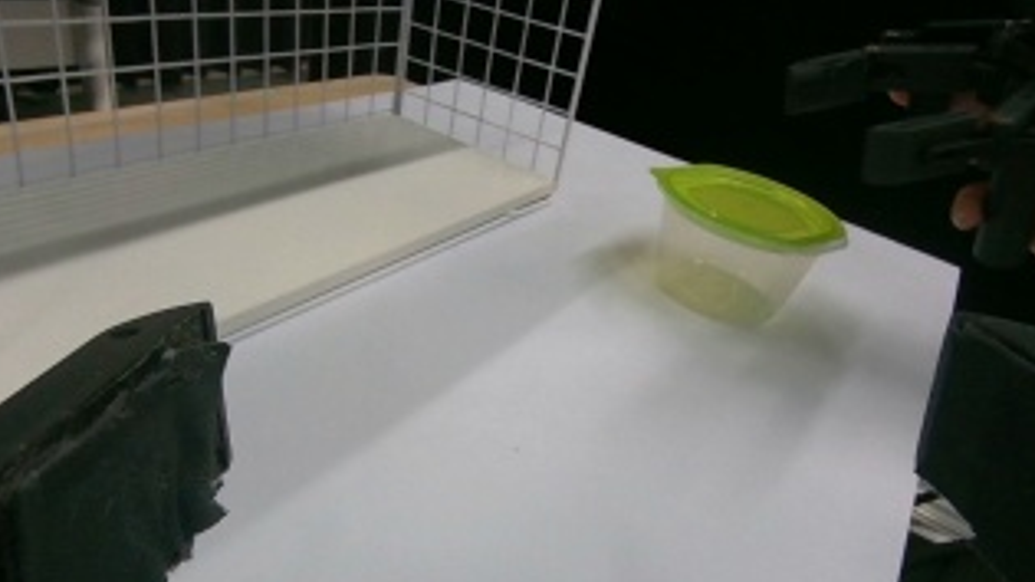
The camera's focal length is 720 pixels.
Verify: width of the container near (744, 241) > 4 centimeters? yep
